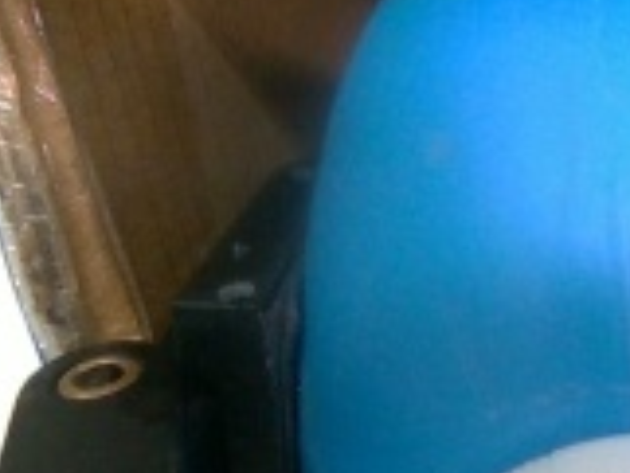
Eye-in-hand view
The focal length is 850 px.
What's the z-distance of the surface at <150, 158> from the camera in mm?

85 mm

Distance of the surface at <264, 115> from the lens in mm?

110 mm

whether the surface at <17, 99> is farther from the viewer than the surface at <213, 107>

no

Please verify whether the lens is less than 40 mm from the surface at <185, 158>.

no

